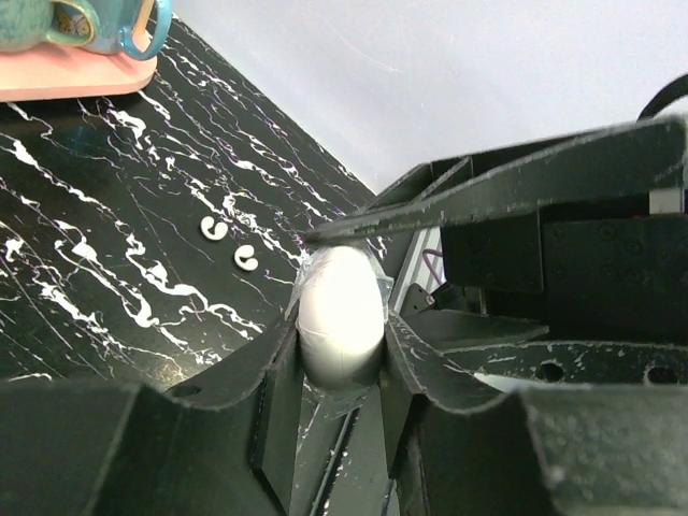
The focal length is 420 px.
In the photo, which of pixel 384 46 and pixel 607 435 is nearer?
pixel 607 435

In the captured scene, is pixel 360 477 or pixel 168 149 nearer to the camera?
pixel 360 477

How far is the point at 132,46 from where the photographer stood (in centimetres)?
45.1

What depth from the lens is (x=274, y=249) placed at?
497 millimetres

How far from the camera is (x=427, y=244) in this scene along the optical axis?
727 millimetres

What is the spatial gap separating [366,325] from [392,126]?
65.1 centimetres

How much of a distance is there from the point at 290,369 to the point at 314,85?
0.687m

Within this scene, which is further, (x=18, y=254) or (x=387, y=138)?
(x=387, y=138)

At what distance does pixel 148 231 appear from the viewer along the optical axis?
40.5cm

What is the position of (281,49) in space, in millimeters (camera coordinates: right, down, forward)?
(-106, -350, 687)

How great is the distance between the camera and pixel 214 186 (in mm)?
494

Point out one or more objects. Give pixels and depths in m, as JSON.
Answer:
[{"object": "white charging case", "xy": [340, 317], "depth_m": 0.111}]

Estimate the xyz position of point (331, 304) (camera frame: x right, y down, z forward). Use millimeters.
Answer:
(-4, 11, 112)

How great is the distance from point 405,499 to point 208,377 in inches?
1.69

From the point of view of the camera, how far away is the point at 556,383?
0.473 feet

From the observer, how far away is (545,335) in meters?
0.150

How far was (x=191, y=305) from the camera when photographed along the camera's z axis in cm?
39.0

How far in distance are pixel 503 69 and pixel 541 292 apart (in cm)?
56.3
